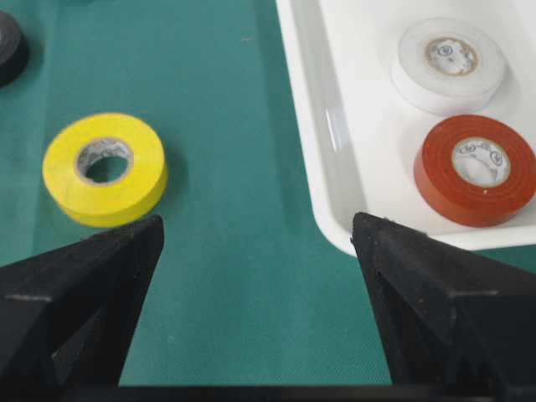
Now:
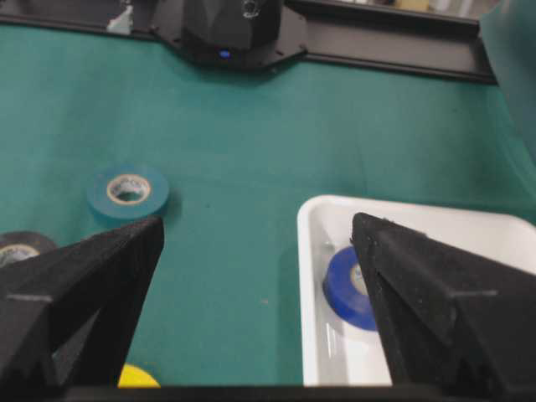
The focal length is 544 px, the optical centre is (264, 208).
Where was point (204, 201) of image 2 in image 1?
out of view
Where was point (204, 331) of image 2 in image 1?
[187, 77]
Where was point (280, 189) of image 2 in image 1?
out of view
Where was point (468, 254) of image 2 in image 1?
on the gripper
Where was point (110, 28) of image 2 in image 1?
out of view
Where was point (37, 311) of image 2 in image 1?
on the gripper
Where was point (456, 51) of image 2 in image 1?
out of view
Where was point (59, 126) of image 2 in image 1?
out of view
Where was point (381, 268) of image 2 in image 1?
on the gripper
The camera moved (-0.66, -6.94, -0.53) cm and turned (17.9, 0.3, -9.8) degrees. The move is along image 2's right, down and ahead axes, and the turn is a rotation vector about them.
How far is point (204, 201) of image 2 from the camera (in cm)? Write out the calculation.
Match in image 1: out of view, so can't triangulate
Estimated depth ~ 49.8 cm
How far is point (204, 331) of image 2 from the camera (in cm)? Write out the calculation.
Match in image 1: (187, 77)
Lens distortion: small
Without the rotation = (187, 77) rotated by (-17.9, -0.3, 9.8) degrees = (195, 238)
Disparity in y = 238 - 331 = -93 px
Pixels from centre = 238 - 208 = 30 px
Depth = (focal length * move down - pixels from centre * move ahead) / disparity = (544 * (-6.94) - 30 * (-0.53)) / (-93) = (-3775.36 - (-15.9)) / (-93) = -3759.46 / (-93) = 40.4 cm
